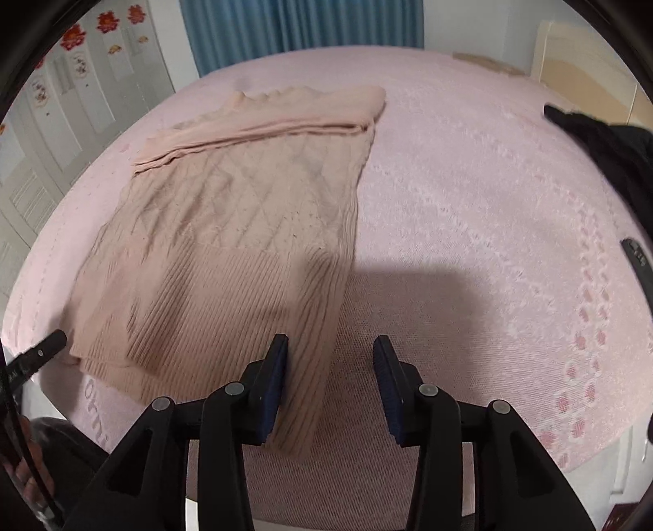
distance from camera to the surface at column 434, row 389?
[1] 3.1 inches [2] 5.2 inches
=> 1
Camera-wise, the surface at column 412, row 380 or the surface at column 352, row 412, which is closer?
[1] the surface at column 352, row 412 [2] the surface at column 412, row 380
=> 2
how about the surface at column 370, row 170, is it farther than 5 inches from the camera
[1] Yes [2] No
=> 1
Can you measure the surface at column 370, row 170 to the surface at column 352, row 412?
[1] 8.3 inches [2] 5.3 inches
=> 1
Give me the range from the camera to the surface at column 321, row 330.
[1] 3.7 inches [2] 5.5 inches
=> 2
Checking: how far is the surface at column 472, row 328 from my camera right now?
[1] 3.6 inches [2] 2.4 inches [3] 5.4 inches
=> 3
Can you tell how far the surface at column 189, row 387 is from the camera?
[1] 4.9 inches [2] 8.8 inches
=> 1
